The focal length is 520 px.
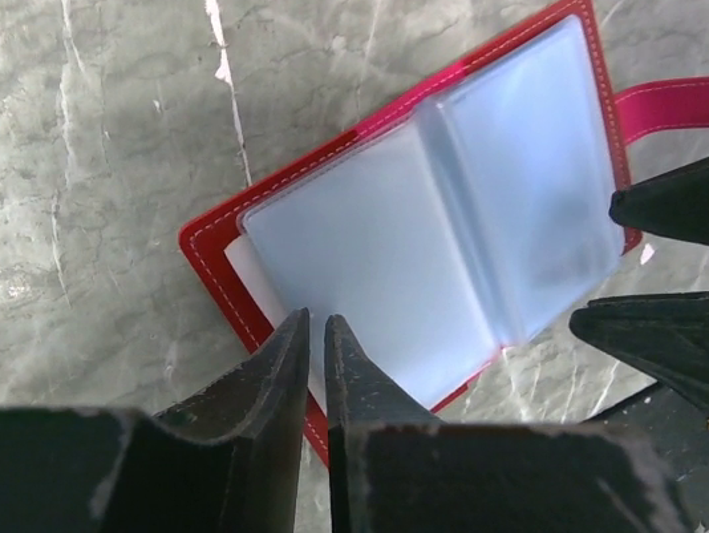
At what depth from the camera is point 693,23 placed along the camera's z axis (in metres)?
0.210

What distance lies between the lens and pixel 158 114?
0.127 metres

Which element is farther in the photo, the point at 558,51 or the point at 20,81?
the point at 558,51

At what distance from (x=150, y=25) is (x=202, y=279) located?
0.213 ft

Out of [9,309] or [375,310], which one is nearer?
[9,309]

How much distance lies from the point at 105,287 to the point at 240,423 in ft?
0.256

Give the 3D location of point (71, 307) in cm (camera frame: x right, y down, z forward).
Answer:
(-7.2, 1.0, 12.9)

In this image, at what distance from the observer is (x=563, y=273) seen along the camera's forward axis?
0.192 meters

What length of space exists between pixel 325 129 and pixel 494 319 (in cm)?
8.9

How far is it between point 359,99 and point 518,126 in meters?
0.054

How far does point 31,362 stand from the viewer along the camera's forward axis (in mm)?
127

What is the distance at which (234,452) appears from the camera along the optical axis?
4.1cm

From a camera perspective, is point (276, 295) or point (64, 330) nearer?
point (64, 330)

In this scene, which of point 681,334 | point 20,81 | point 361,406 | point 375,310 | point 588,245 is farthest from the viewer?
point 588,245

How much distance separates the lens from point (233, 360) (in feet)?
0.503

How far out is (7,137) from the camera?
0.113 metres

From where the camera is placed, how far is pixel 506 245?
0.176 m

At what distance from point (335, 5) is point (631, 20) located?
122 mm

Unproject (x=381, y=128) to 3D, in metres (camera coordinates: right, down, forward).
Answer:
(0.008, -0.041, 0.154)

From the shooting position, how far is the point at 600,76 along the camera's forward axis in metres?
0.191

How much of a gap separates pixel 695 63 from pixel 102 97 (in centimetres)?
22.7

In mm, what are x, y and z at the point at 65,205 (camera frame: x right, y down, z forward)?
(-70, -15, 122)

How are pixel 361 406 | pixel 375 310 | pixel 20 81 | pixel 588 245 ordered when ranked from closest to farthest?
pixel 361 406 → pixel 20 81 → pixel 375 310 → pixel 588 245
